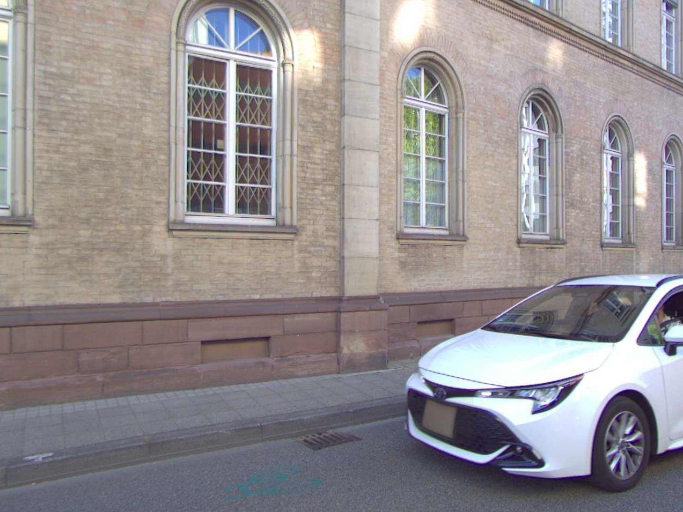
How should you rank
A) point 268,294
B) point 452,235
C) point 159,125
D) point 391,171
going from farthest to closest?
point 452,235 > point 391,171 > point 268,294 > point 159,125

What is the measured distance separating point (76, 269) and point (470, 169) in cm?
621

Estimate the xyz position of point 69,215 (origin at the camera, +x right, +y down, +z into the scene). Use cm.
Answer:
(-283, -41, 552)

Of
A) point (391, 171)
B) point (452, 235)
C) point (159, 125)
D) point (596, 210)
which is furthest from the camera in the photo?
point (596, 210)

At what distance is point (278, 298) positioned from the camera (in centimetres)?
655

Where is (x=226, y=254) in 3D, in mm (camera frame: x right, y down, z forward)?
(-1363, -15, 6292)

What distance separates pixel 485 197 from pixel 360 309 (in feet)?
11.7

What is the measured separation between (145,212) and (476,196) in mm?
5493

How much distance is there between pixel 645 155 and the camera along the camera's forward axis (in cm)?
1283

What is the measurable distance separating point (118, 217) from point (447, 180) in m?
5.23

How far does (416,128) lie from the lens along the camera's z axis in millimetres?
8447

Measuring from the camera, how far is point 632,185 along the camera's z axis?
12.4 m

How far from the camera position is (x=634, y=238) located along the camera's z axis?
12.5 meters

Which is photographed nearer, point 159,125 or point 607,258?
point 159,125

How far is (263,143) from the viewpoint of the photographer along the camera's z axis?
6.95 m

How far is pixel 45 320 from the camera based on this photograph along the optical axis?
210 inches

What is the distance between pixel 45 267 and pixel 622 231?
38.9 ft

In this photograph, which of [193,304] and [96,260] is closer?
[96,260]

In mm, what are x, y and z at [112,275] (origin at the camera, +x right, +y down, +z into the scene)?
(-2452, 197, 5683)

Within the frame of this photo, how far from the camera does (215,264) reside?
20.4 feet

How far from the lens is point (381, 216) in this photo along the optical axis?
7693 millimetres

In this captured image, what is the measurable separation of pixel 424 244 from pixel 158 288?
4.10 meters
